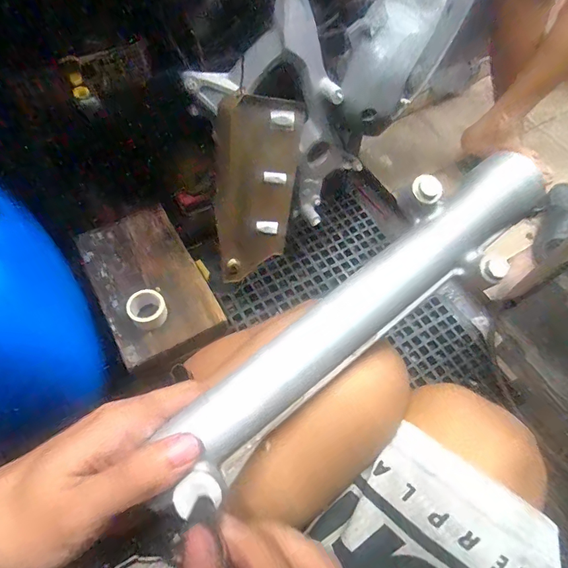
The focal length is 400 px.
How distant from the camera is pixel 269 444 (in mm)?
233

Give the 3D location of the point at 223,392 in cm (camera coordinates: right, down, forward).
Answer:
(-3.2, 5.8, 21.2)

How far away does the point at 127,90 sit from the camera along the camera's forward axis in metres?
0.552

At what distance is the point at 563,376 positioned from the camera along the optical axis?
0.789 m

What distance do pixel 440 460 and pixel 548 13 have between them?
3.095 feet

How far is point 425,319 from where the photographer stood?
0.851m

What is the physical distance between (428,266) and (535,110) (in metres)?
1.285

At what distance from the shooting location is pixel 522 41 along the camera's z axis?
828 millimetres

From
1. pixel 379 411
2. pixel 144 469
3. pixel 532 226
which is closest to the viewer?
pixel 144 469

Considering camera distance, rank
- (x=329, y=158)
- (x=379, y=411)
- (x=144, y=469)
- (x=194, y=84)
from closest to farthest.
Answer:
(x=144, y=469), (x=379, y=411), (x=194, y=84), (x=329, y=158)

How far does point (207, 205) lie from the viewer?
72.7 cm

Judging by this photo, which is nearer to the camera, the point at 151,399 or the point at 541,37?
the point at 151,399

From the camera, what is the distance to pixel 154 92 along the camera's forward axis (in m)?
0.575

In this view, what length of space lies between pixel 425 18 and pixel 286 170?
31.0 cm

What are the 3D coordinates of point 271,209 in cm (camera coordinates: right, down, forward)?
(-2.3, -13.5, 71.8)

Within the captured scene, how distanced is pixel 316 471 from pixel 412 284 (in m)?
0.130

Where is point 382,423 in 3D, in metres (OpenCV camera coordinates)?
(0.064, 0.090, 0.258)

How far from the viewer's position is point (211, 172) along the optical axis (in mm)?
692

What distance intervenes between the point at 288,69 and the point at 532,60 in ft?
1.907

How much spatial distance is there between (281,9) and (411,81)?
0.784ft

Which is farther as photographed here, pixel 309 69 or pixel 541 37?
pixel 541 37

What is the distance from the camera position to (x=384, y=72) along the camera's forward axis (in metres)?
0.627

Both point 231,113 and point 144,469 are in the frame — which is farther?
point 231,113
